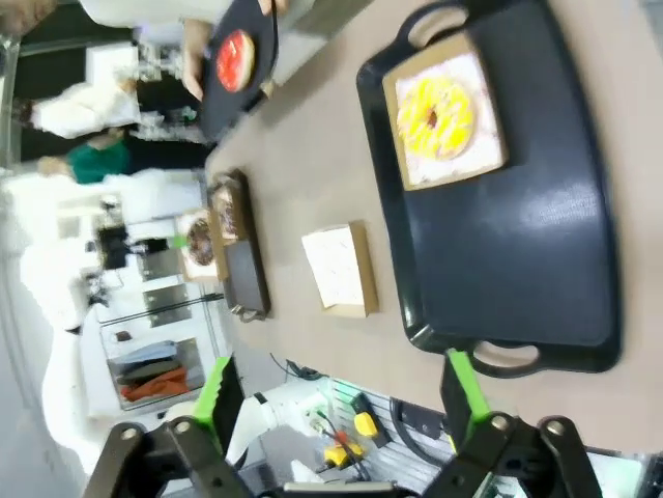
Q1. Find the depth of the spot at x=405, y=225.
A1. Its depth is about 48.2 cm.

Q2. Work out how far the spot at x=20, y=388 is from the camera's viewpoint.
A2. 263.9 cm or so.

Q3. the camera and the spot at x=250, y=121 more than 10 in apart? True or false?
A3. true

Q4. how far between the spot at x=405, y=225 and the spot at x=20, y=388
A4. Looks like 406.9 cm.

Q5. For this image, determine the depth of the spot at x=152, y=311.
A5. 379.6 cm, roughly.

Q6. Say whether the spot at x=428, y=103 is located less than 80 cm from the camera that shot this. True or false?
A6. true

